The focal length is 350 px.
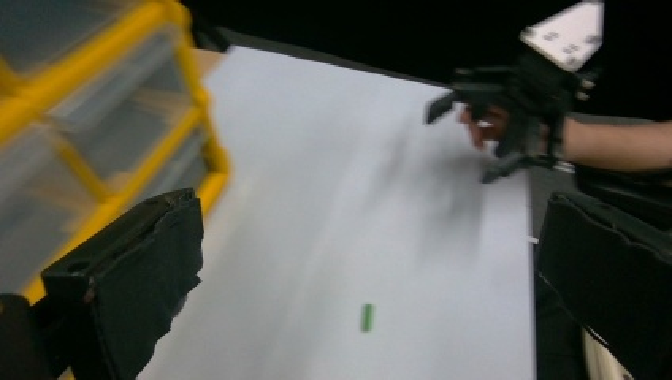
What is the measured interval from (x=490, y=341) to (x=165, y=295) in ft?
1.073

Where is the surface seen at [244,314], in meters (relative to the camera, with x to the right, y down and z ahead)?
(-0.086, 0.117, 0.324)

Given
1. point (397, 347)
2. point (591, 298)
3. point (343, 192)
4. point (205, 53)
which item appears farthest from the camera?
point (205, 53)

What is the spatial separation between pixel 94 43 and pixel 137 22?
3.5 centimetres

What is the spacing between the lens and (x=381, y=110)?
0.515m

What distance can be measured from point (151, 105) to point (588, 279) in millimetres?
293

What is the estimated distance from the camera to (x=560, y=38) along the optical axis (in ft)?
0.983

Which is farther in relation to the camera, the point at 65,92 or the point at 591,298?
the point at 65,92

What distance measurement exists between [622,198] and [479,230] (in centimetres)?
19.8

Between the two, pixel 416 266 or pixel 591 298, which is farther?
pixel 416 266

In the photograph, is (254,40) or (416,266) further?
(254,40)

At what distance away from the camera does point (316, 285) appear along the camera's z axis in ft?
1.130

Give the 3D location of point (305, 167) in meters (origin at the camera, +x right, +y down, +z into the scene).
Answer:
(-0.040, -0.030, 0.441)

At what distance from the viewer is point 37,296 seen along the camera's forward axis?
0.701 ft

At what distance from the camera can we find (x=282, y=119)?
49.3cm

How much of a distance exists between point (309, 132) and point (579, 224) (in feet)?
1.405

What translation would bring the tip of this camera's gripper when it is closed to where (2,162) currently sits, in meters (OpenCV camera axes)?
(-0.181, -0.022, 0.062)

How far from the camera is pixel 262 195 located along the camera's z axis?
1.343ft

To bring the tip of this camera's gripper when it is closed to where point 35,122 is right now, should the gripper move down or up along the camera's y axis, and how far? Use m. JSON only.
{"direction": "up", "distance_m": 0.045}

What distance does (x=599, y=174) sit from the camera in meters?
0.437

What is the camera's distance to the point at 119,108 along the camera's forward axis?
24.1 cm

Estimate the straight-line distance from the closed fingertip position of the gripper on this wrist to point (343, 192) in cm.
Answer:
30.5

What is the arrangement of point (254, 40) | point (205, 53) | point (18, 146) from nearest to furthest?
point (18, 146) → point (205, 53) → point (254, 40)

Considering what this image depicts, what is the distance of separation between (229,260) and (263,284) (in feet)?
0.151

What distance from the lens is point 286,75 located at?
0.559 metres

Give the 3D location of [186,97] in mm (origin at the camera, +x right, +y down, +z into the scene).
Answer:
(-134, -84, 307)

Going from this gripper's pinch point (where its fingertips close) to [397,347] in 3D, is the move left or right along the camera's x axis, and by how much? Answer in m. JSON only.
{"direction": "right", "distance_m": 0.046}
